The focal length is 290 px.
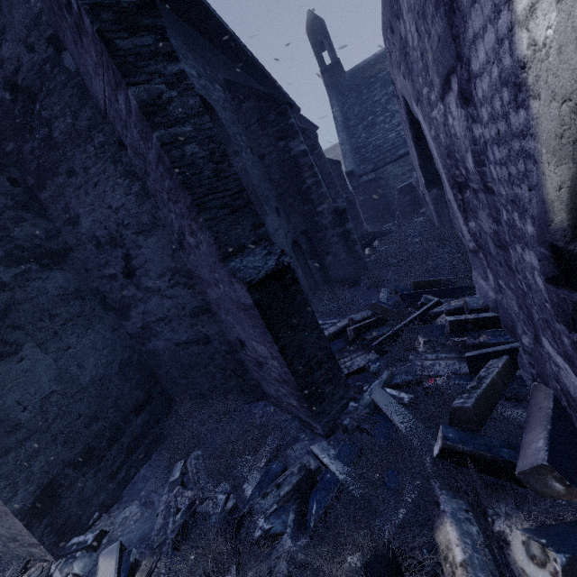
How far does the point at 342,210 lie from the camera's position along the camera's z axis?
24.8 feet

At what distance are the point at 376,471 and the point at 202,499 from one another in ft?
6.23

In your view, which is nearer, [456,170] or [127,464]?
[456,170]

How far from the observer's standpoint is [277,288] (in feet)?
10.5

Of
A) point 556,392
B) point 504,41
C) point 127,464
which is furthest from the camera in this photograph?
point 127,464

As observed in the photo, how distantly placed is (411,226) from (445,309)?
25.6ft

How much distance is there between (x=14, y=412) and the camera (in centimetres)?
352

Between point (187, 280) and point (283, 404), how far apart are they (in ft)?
7.63

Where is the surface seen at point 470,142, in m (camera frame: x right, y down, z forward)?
(1.33, -1.07, 2.11)

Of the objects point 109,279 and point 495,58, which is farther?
point 109,279

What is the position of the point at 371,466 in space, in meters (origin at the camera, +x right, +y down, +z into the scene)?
(0.75, 1.59, 2.58)

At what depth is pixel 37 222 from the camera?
14.8 feet

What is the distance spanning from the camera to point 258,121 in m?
7.25

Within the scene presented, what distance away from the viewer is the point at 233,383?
4957 millimetres

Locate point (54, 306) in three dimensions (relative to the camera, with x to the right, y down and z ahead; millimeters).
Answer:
(-3494, 263, 4309)

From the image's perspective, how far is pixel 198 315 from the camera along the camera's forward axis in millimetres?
4629

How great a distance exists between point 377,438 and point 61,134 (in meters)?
5.72

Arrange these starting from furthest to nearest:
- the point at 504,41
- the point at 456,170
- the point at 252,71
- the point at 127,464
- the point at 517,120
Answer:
the point at 252,71, the point at 127,464, the point at 456,170, the point at 517,120, the point at 504,41

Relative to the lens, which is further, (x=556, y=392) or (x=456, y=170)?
(x=456, y=170)

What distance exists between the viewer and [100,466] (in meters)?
4.10

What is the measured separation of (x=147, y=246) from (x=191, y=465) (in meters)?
3.16

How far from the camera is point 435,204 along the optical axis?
315 inches

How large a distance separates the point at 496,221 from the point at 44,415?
216 inches
